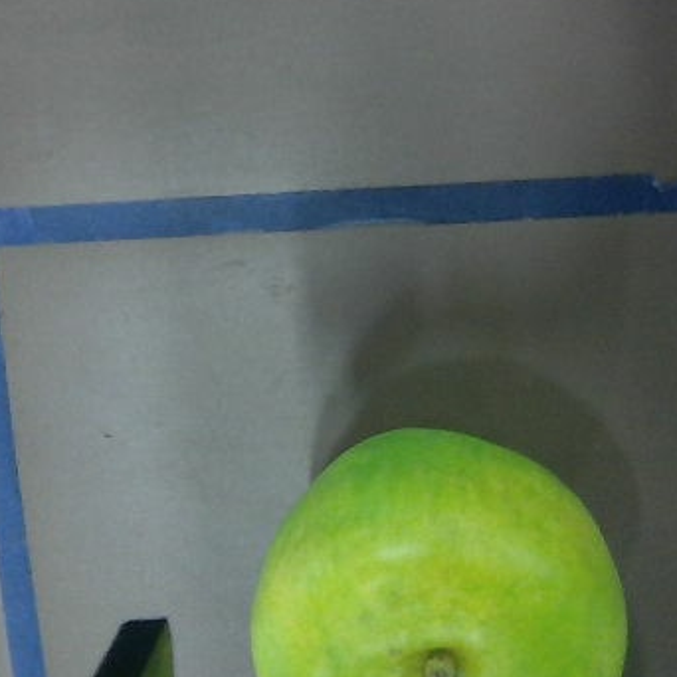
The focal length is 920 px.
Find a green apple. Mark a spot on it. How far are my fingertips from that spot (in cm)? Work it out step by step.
Where the fingertips would meet: pixel (446, 635), depth ≈ 16.0 cm
Green apple: pixel (438, 614), depth ≈ 18.0 cm
Ahead = object depth - fingertip depth = 18.0 - 16.0 = 2.0 cm
Right of the fingertips ≈ 0.0 cm
Down from the fingertips ≈ 0.3 cm
Distance = √(ahead² + right² + down²) = √(2.0² + 0.0² + 0.3²) = 2.0 cm
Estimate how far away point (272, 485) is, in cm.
24.6
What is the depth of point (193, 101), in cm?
22.7
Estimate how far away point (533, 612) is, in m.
0.181
